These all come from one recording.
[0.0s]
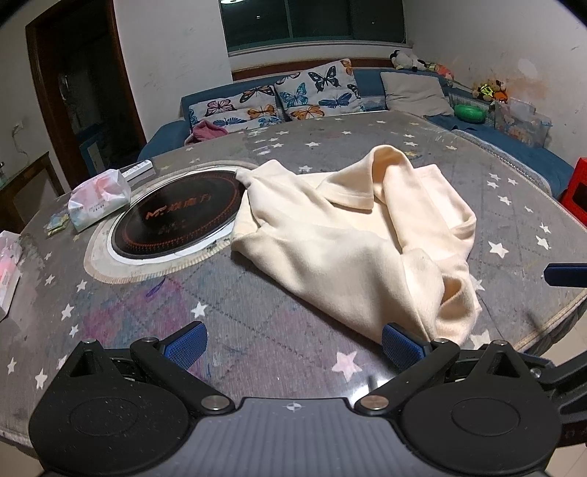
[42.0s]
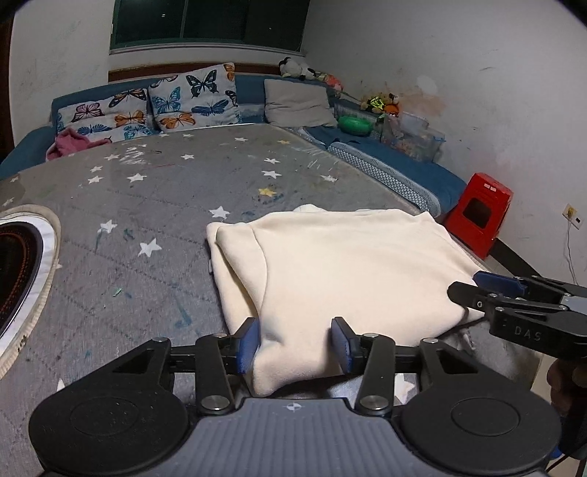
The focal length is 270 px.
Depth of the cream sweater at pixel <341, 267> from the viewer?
Around 21.6 cm.
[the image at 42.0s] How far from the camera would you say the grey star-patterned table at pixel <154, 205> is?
The depth is 28.2 cm.
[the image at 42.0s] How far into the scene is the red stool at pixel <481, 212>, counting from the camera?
Depth: 138.7 cm.
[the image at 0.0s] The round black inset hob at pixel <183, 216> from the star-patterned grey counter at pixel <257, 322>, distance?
Roughly 23.0 cm.
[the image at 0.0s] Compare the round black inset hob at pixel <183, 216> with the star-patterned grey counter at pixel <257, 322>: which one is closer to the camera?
The star-patterned grey counter is nearer the lens.
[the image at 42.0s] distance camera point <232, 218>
Estimated at 28.4 cm.
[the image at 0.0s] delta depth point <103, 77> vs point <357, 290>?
I'd say 219.3 cm.
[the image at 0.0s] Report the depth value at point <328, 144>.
Its depth is about 50.0 cm.
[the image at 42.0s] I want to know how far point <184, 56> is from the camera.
The depth is 174.5 cm.
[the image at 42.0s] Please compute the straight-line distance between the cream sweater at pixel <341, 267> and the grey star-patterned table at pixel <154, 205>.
22.2 cm or so.
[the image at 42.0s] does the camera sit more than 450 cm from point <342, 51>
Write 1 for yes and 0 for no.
0
